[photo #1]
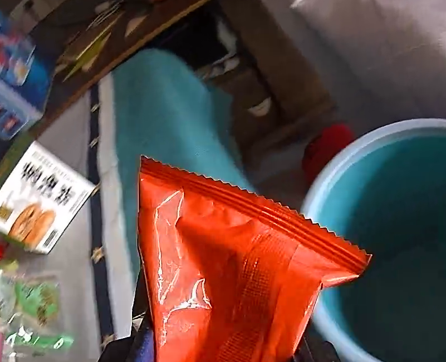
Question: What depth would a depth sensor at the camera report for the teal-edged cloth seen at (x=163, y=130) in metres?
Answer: 0.359 m

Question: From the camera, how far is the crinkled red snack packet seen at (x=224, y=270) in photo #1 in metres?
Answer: 0.100 m

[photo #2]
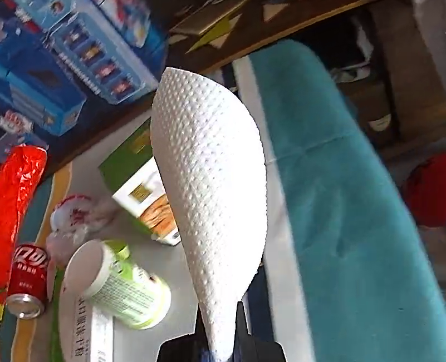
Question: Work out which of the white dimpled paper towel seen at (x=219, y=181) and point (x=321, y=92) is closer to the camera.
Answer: the white dimpled paper towel seen at (x=219, y=181)

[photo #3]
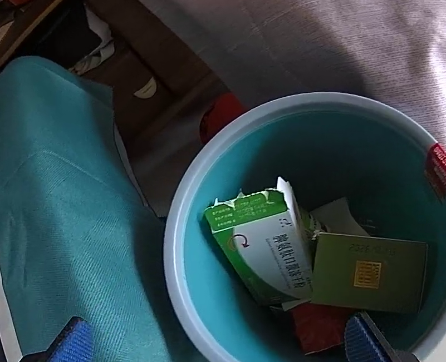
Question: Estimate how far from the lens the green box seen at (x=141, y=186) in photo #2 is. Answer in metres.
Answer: 0.284 m

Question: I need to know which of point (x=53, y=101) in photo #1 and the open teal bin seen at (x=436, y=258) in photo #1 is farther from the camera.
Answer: point (x=53, y=101) in photo #1

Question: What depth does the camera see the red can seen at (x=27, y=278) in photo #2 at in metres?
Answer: 0.381 m

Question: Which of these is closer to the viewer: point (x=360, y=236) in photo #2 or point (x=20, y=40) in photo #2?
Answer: point (x=360, y=236) in photo #2

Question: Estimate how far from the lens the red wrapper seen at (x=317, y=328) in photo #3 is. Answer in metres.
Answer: 0.314 m

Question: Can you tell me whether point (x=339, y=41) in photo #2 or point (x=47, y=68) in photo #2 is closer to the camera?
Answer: point (x=47, y=68) in photo #2

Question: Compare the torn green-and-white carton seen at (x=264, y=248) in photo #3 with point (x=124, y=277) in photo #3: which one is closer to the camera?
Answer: point (x=124, y=277) in photo #3

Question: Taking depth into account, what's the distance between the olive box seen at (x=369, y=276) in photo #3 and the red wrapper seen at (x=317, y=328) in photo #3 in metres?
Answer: 0.098 m

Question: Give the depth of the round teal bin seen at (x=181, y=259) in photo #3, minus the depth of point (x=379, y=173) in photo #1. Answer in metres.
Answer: -0.059 m

